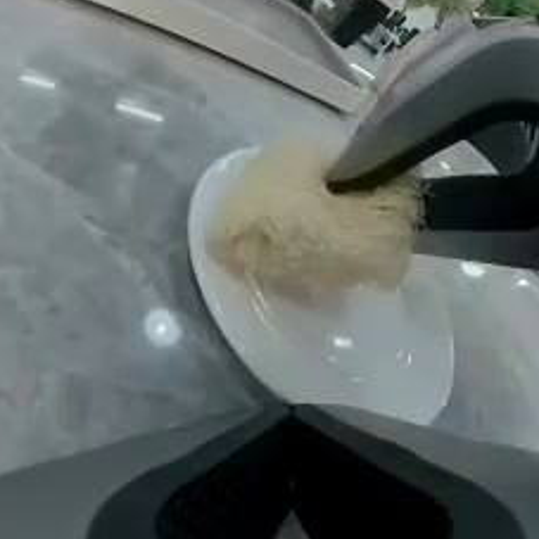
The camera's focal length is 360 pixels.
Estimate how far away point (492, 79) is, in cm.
10.0
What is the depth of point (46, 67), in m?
0.145
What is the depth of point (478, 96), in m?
0.105
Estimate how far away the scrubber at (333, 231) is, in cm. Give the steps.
Physical size: about 7.4 cm
Endpoints: (226, 190), (410, 261)
Size in pixels = sqrt((410 - 226)^2 + (261 - 190)^2) = 197 px
Distance = focal length * physical size / size in pixels = 360 * 7.4 / 197 = 13.5 cm
